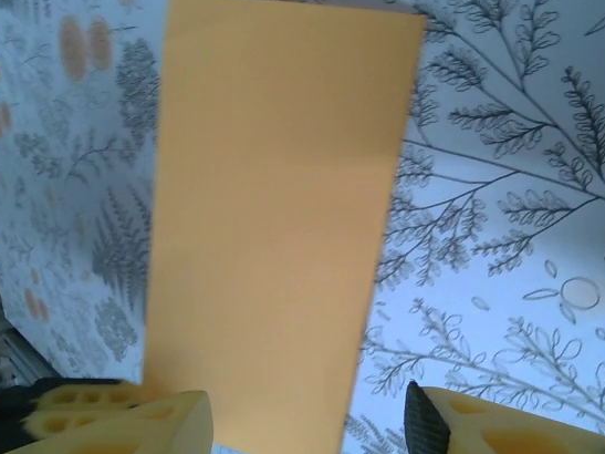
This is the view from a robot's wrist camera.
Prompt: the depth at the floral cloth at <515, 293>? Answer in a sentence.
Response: The floral cloth at <515, 293> sits about 12.7 centimeters away.

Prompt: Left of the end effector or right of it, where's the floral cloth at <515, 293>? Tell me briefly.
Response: From what I can see, right.

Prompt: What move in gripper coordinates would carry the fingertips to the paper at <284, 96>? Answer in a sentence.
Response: The fingertips will meet the paper at <284, 96> after a gripper-frame move of 0.8 centimeters left, 5.5 centimeters up and 8.6 centimeters forward.

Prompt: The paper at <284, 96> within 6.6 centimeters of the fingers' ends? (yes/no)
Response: No

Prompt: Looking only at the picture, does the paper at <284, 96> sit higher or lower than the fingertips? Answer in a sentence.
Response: The paper at <284, 96> is higher in the picture.

